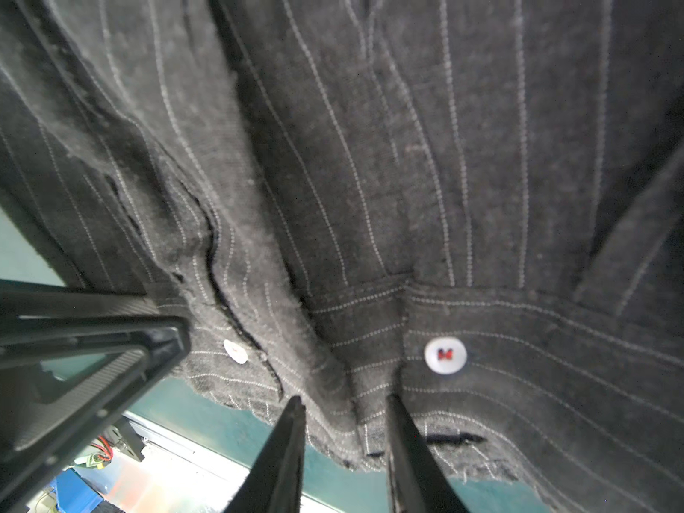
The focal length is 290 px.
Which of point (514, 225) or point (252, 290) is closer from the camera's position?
point (514, 225)

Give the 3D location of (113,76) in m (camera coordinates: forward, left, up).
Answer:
(0.062, 0.050, 0.037)

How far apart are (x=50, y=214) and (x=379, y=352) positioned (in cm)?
15.2

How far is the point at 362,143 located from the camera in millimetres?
71

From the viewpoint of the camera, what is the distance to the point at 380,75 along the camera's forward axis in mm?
60

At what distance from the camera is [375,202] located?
80 mm

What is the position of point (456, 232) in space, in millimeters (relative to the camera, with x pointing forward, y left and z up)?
(75, -30, 6)

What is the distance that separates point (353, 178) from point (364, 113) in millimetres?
16

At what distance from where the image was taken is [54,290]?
0.107 meters

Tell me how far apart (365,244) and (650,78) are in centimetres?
6.5

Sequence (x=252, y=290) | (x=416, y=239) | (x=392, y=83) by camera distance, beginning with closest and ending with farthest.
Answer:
(x=392, y=83), (x=416, y=239), (x=252, y=290)

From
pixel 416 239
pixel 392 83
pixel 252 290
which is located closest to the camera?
pixel 392 83

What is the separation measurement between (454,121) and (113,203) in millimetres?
133

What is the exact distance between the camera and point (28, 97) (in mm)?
74

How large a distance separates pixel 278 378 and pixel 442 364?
7.5cm

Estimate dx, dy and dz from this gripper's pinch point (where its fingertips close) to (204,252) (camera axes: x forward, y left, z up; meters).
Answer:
(0.012, 0.050, 0.049)

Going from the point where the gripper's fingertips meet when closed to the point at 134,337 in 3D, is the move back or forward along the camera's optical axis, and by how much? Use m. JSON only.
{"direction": "forward", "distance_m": 0.021}

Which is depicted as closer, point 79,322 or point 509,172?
point 509,172

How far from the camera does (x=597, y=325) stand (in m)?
0.073

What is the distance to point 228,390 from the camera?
0.526 feet

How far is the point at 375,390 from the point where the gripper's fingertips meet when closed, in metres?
0.024

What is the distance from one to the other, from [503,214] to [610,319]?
0.035 metres

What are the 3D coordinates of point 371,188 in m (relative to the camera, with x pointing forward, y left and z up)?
(0.077, -0.008, 0.017)

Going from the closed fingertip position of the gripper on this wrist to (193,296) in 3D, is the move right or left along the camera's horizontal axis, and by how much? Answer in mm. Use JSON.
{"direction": "left", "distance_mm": 59}

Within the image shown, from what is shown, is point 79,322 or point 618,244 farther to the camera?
point 79,322

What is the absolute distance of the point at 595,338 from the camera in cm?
7.5

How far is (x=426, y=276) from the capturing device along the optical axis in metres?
0.086
